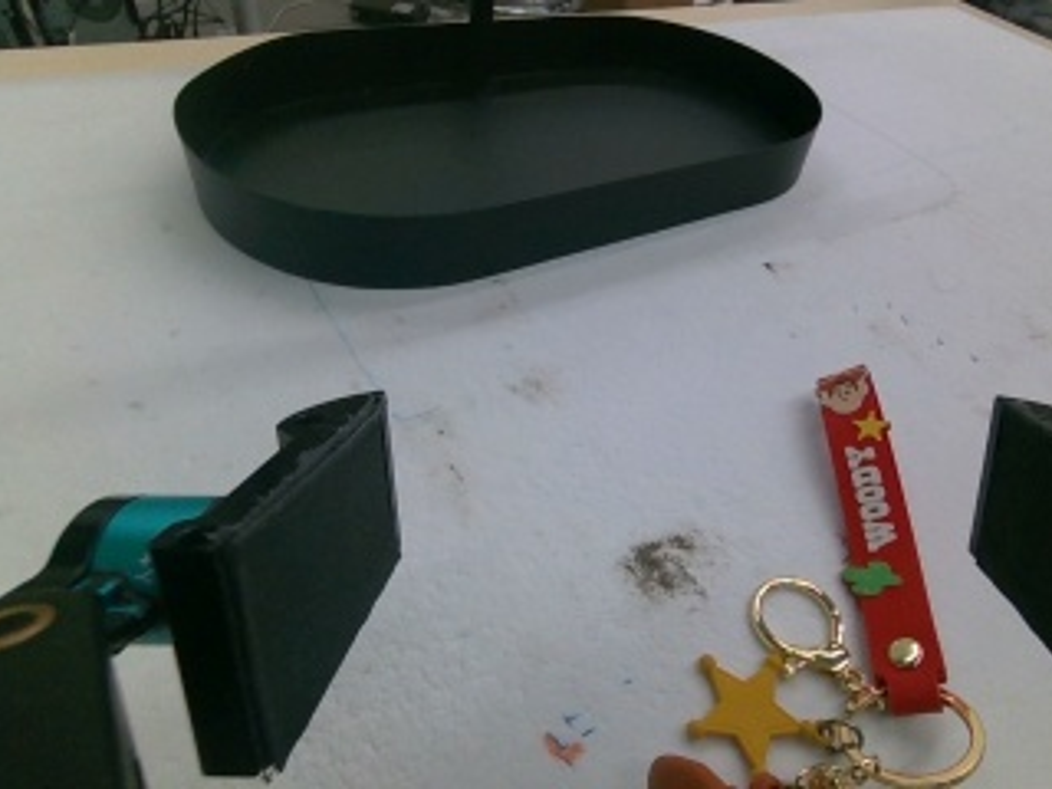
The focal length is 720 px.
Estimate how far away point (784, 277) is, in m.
0.298
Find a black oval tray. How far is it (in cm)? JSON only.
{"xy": [419, 156], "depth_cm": 31.8}
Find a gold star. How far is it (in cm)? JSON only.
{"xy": [747, 715], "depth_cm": 16.7}
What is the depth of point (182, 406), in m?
0.204
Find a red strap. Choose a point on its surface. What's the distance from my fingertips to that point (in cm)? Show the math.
Where the fingertips would meet: pixel (675, 441), depth ≈ 11.4 cm
Red strap: pixel (882, 573), depth ≈ 19.1 cm
Ahead = object depth − fingertip depth = 19.1 − 11.4 = 7.7 cm
Right of the fingertips ≈ 6.2 cm
Down from the fingertips ≈ 4.1 cm
Distance = √(ahead² + right² + down²) = √(7.7² + 6.2² + 4.1²) = 10.7 cm
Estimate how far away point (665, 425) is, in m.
0.229
